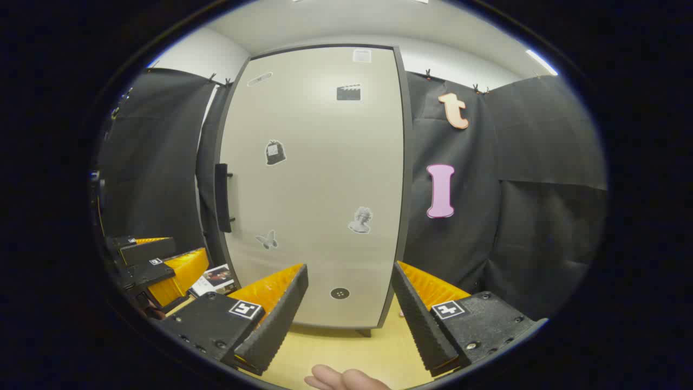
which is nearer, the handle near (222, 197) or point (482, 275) Between the handle near (222, 197) and point (482, 275), the lens is nearest to the handle near (222, 197).
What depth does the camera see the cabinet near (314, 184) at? Seen from the camera, the cabinet near (314, 184) lies at a depth of 26.4cm.
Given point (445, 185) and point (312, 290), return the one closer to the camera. In the comparison between point (445, 185) and point (312, 290), the closer to the camera is point (312, 290).
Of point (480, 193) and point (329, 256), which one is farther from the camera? Depth comparison of point (329, 256) and point (480, 193): the farther is point (480, 193).
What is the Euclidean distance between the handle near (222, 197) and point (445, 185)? The real-world distance between the handle near (222, 197) and point (445, 185) is approximately 71.5cm.
